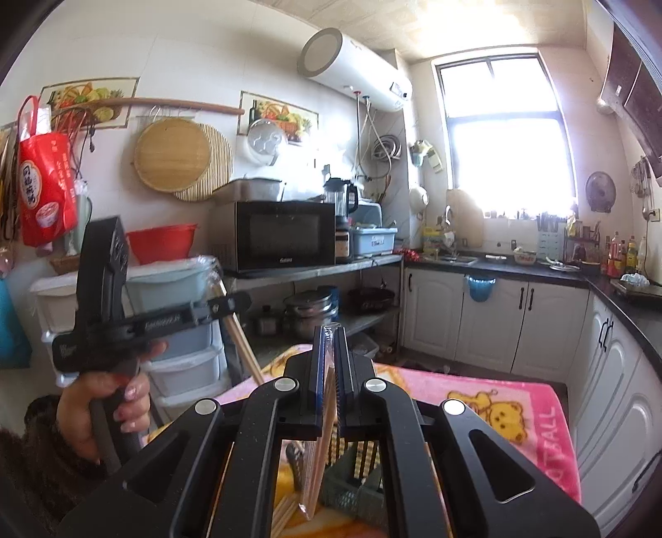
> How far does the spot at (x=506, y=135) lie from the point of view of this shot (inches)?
59.0 inches
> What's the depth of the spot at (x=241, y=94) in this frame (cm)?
109.2 centimeters
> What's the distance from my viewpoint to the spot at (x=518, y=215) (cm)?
152.0 centimeters
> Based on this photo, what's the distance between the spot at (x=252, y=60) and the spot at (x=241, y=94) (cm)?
29.9 centimeters
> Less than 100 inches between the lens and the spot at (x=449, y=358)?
yes
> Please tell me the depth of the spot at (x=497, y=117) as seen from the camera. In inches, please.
59.4 inches
